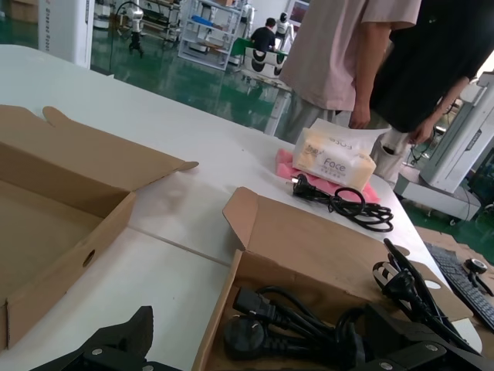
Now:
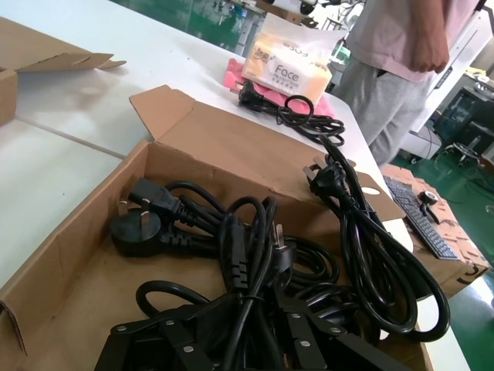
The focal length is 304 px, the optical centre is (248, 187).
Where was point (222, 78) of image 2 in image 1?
[274, 168]
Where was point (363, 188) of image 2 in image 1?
[426, 284]
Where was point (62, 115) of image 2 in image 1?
[159, 220]
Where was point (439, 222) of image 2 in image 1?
[492, 294]
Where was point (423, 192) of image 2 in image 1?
[469, 260]
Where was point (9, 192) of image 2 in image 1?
[135, 299]
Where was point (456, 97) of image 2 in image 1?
[488, 154]
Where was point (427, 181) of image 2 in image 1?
[471, 246]
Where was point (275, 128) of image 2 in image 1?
[328, 217]
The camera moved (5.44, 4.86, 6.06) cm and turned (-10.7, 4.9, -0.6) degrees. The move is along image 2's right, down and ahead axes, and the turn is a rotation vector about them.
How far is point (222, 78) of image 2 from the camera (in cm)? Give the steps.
Match in image 1: (274, 168)
Lens distortion: small
With the camera's turn undone = (274, 168) rotated by (10.7, -4.9, 0.6) degrees = (249, 110)
Shift in y = 110 − 78 = 32 px
Pixels from centre = 110 − 187 = -77 px
Depth = (focal length × move down − pixels from centre × move ahead) / shift = (304 × 4.86 − (-77) × 6.06) / 32 = (1477.44 − (-466.62)) / 32 = 1944.06 / 32 = 60.8 cm
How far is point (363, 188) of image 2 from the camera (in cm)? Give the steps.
Match in image 1: (426, 284)
Lens distortion: small
With the camera's turn undone = (426, 284) rotated by (10.7, -4.9, 0.6) degrees = (386, 223)
Shift in y = 223 − 188 = 35 px
Pixels from centre = 223 − 187 = 36 px
Depth = (focal length × move down − pixels from centre × move ahead) / shift = (304 × 4.86 − 36 × 6.06) / 35 = (1477.44 − 218.16) / 35 = 1259.28 / 35 = 36.0 cm
